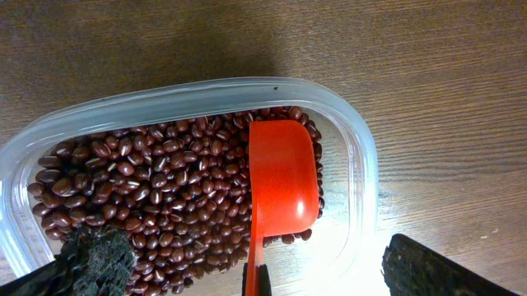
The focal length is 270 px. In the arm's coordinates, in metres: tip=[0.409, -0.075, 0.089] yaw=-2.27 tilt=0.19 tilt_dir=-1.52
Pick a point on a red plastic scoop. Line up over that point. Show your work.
Red plastic scoop: at (282, 169)
Spot straight below the gripper: (247, 185)
Error right in the image ≈ 0.015 m
Error up in the image ≈ 0.015 m
Image right, in the arm's axes = (cos(yaw), sin(yaw)) = (cos(-2.27), sin(-2.27)) = (-0.644, -0.765)
Image up, in the arm's axes = (-sin(yaw), cos(yaw)) = (0.765, -0.644)
Move = error right × image right + error up × image up = 0.015 × (-0.644, -0.765) + 0.015 × (0.765, -0.644) = (0.002, -0.021) m
Target = tip + move = (0.409, -0.075) + (0.002, -0.021) = (0.411, -0.096) m
Distance to move = √(0.002² + (-0.021)²) = 0.021 m
Lined up already (within 0.02 m)? 0.021 ≥ 0.02, so no
